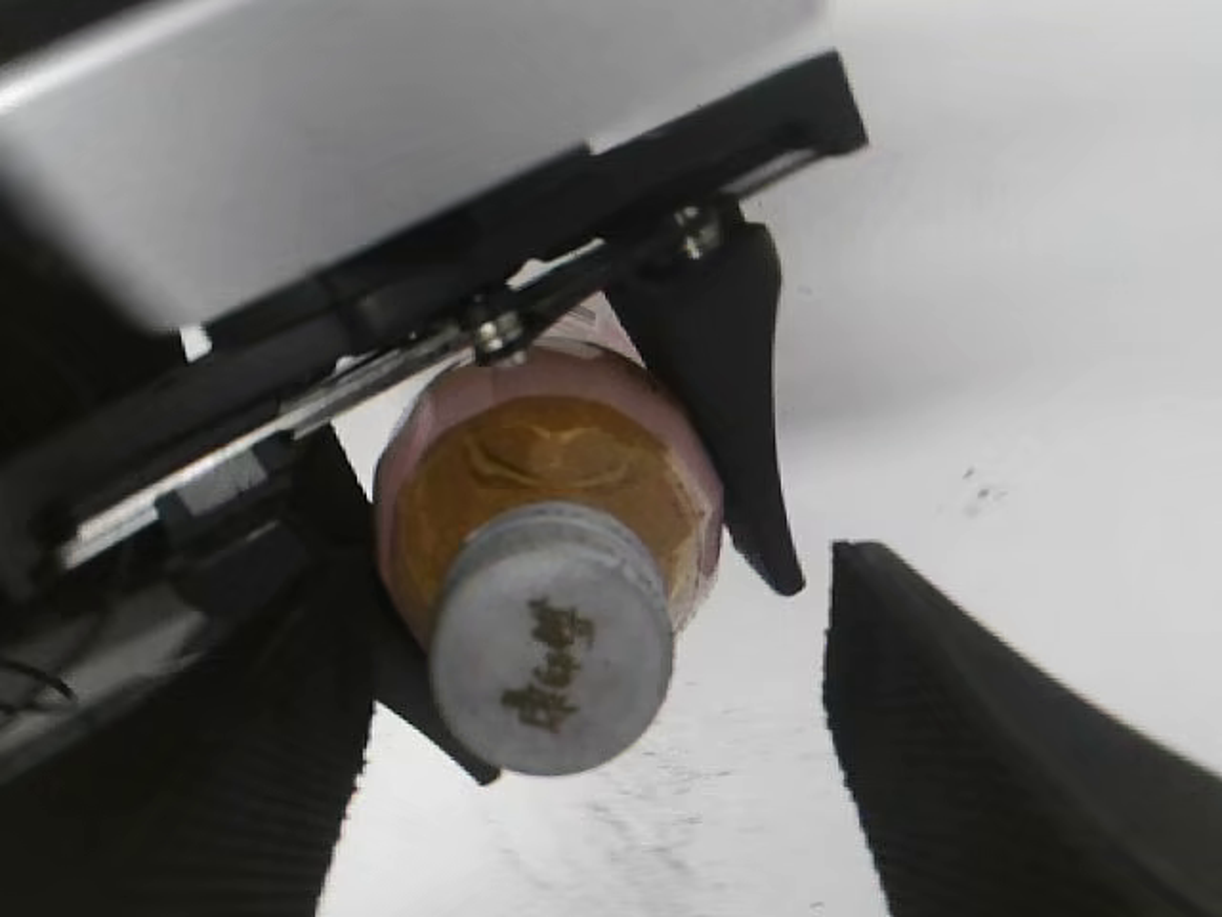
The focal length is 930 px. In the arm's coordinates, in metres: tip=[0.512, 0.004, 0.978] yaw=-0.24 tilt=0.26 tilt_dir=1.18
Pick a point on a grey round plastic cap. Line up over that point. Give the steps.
Grey round plastic cap: pixel (548, 661)
Where the gripper would land: (606, 620)
Gap right in the picture ≈ -0.008 m
Gap up in the picture ≈ 0.002 m
Picture right, in the arm's axes = (cos(yaw), sin(yaw)) = (cos(-0.24), sin(-0.24)) = (0.971, -0.238)
Picture up, in the arm's axes = (-sin(yaw), cos(yaw)) = (0.238, 0.971)
Move = gap right × picture right + gap up × picture up = -0.008 × (0.971, -0.238) + 0.002 × (0.238, 0.971) = (-0.007, 0.004) m
Goal = tip + move = (0.512, 0.004) + (-0.007, 0.004) = (0.505, 0.008) m
Distance to move = √((-0.007)² + 0.004²) = 0.008 m
Lined up before moving (within 0.02 m)? 0.008 < 0.02, so yes
